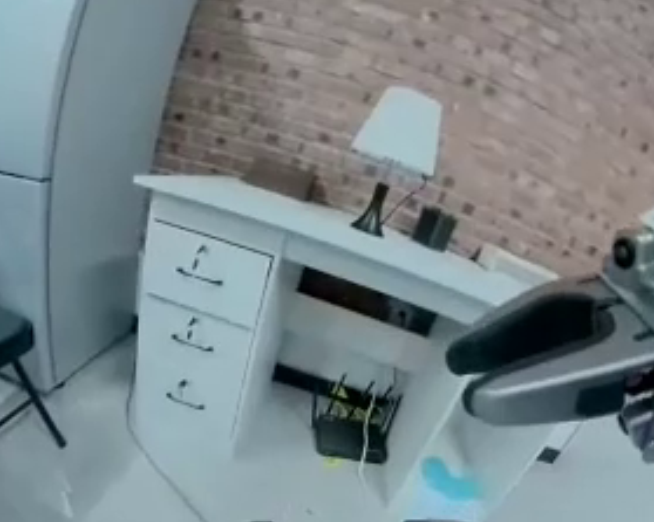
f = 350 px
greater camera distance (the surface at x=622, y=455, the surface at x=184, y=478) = surface at x=622, y=455
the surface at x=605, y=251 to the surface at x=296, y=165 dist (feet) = 4.2
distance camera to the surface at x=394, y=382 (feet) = 4.5
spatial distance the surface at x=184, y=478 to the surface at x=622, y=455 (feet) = 6.4
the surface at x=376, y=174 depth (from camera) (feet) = 4.3
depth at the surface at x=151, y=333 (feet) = 2.9
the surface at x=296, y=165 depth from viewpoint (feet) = 4.3
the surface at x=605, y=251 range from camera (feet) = 4.1
